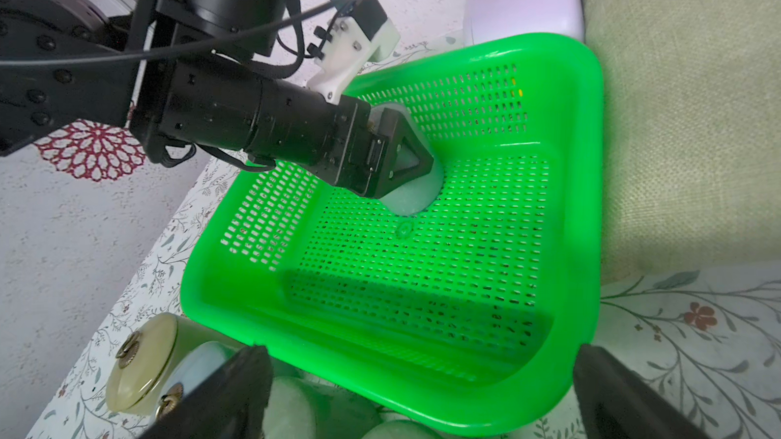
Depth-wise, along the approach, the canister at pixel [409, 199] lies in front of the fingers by 24 cm.
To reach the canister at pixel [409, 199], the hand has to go left.
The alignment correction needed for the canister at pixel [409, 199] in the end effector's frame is 2 cm to the left and 8 cm down.
